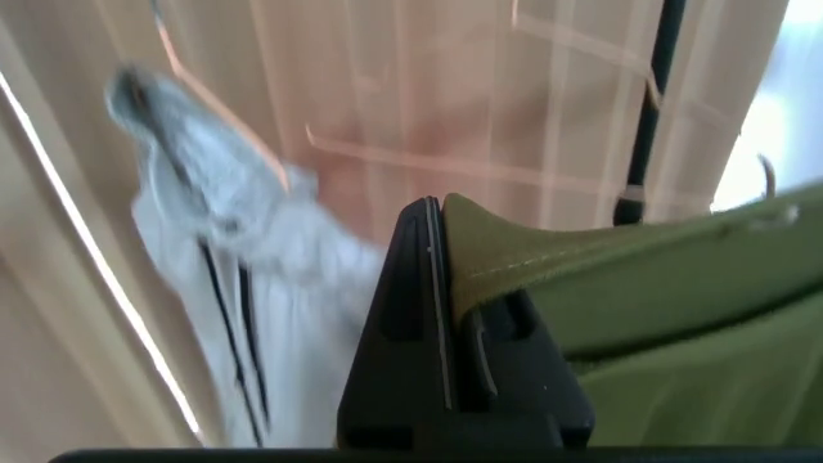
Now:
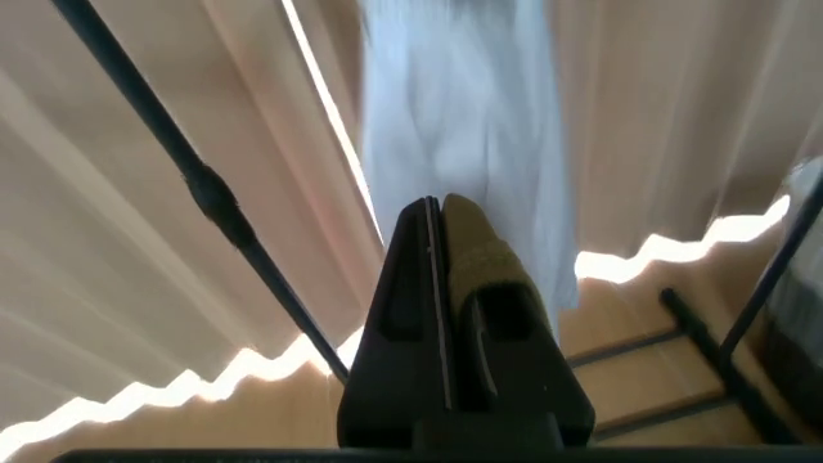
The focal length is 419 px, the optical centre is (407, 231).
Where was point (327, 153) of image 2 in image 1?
[110, 340]
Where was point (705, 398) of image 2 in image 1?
out of view
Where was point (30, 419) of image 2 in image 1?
out of view
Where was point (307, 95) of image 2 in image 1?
[83, 281]
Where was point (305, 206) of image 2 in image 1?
[77, 403]
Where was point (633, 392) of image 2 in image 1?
out of view
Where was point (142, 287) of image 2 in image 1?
out of view
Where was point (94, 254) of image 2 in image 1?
out of view
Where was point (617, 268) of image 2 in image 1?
hidden
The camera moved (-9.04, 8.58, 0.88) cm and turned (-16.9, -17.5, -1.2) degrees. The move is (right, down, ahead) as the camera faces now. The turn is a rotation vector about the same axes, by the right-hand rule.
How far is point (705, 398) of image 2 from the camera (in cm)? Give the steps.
In image 1: out of view, so can't triangulate
Depth ≈ 86.6 cm
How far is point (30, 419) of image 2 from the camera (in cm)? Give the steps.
In image 1: out of view, so can't triangulate
Depth ≈ 114.8 cm
